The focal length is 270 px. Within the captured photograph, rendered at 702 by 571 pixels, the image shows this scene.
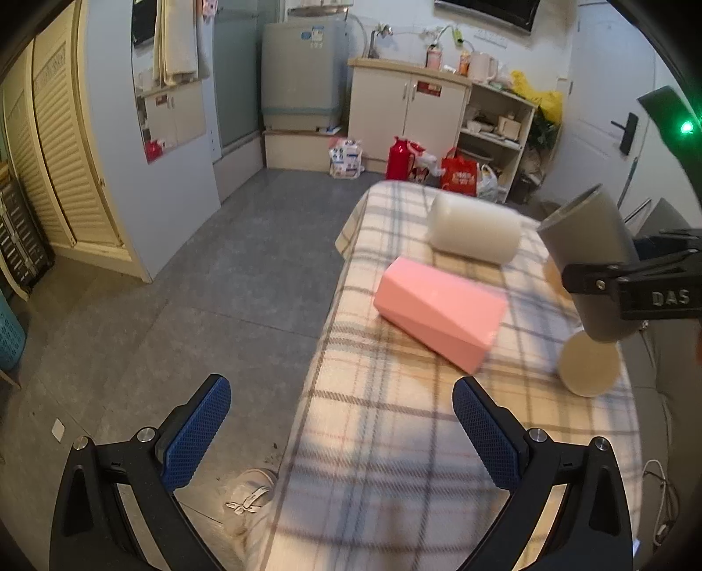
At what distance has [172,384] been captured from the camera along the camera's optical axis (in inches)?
26.12

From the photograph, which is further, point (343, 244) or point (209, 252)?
point (209, 252)

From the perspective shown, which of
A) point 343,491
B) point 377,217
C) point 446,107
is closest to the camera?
point 343,491

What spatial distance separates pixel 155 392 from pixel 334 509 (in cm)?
76.4

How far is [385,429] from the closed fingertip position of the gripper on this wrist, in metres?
0.073

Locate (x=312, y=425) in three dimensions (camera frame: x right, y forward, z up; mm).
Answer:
(-20, 169, -85)

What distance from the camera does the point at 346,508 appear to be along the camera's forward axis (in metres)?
0.132

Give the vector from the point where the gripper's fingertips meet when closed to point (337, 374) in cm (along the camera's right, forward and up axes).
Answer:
(-0.3, 6.6, -2.0)

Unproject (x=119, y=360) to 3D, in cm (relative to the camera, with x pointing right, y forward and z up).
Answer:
(-76.3, 68.2, -20.6)

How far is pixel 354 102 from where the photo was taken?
1353mm

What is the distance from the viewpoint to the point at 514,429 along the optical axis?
0.214ft

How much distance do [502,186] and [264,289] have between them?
1.761 meters

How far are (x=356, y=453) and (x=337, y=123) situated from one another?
185.6 centimetres

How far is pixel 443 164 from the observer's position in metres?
1.454

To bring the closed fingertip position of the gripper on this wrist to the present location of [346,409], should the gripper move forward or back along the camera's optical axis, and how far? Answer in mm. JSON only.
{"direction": "forward", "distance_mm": 48}

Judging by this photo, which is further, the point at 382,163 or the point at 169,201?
the point at 382,163

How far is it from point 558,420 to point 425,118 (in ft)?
5.676

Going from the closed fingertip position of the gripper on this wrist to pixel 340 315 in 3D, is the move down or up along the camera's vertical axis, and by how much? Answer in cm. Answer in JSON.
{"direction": "up", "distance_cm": 2.2}

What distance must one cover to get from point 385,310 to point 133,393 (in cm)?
84.2

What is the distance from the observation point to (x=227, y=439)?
1.926 feet

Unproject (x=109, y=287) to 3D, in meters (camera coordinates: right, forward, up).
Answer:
(-1.062, 0.896, 0.063)

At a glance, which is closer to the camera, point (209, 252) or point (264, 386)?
point (264, 386)

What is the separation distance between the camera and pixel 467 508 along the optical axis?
128 millimetres

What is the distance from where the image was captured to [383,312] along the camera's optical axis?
213 mm

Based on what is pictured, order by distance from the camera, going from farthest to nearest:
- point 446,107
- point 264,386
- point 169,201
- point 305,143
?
point 305,143
point 446,107
point 169,201
point 264,386

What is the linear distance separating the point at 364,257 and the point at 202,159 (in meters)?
1.199

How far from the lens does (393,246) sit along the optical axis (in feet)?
0.992
